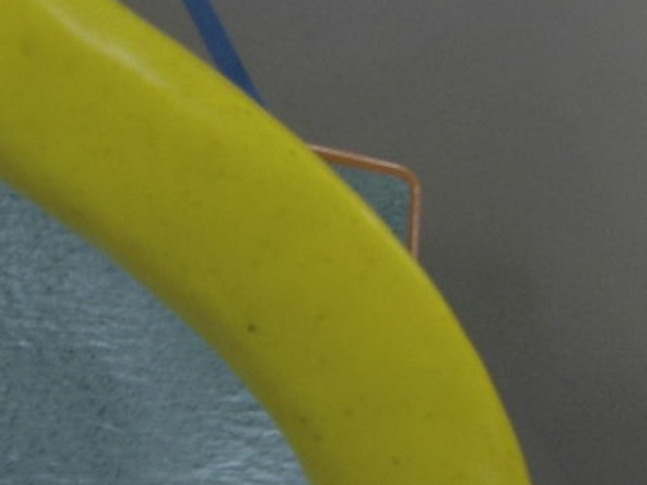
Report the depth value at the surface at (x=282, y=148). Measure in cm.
approximately 11.0 cm
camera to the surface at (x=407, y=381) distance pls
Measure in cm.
approximately 10.6 cm
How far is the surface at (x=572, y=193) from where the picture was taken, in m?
approximately 0.302 m
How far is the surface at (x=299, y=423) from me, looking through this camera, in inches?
approximately 4.3 in
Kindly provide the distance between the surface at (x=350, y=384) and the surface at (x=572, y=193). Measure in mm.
approximately 230 mm
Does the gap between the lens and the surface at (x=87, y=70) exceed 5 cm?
yes
